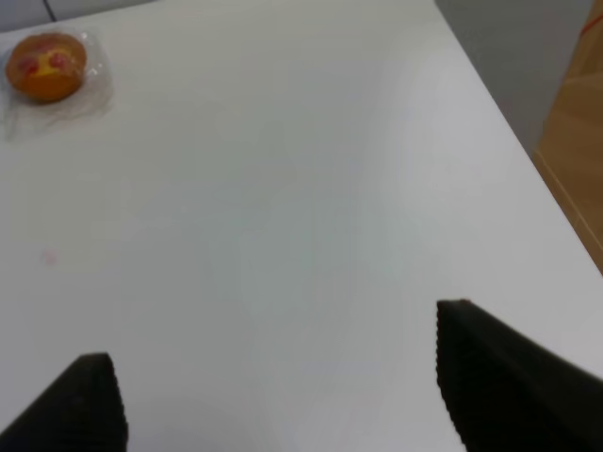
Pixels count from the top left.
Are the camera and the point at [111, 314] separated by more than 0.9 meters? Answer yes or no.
No.
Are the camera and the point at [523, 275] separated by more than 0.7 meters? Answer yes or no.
No.
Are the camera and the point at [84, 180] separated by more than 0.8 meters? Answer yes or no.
No.
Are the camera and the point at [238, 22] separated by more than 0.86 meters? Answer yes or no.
No.
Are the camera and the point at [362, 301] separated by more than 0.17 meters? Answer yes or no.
Yes.
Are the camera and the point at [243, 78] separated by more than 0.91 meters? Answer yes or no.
No.
